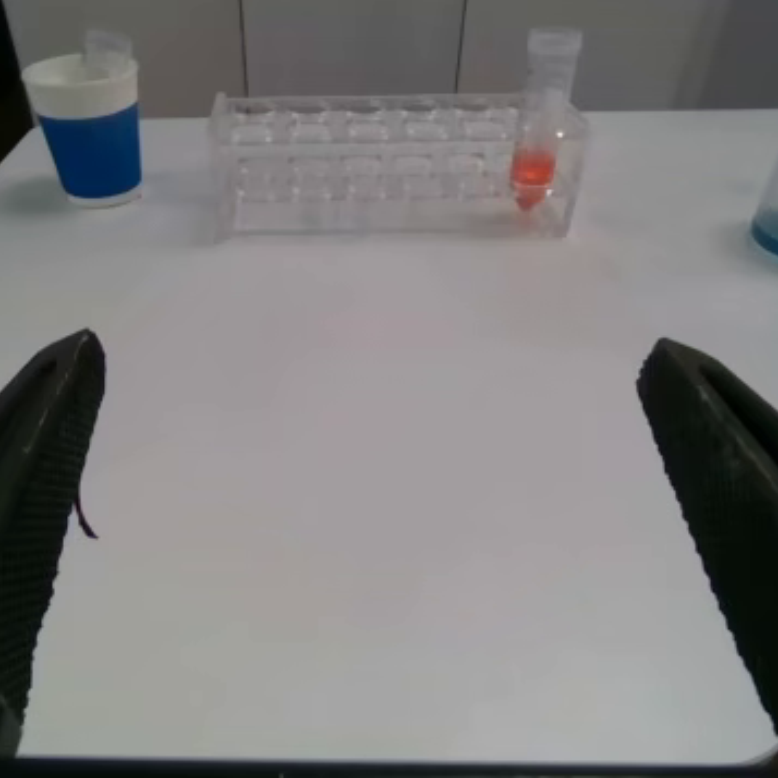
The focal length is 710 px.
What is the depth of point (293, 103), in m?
0.470
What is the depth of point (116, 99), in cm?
47.0
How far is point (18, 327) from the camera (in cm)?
40.0
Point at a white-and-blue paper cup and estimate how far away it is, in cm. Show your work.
Position in the image: (83, 105)
Edge pixels: (78, 55), (85, 205)
Span in pixels = sqrt((85 - 78)^2 + (205 - 55)^2) = 150 px
Actual span ≈ 10.8 cm
Depth = focal length * actual span / span in pixels = 710 * 10.8 / 150 = 51.1 cm
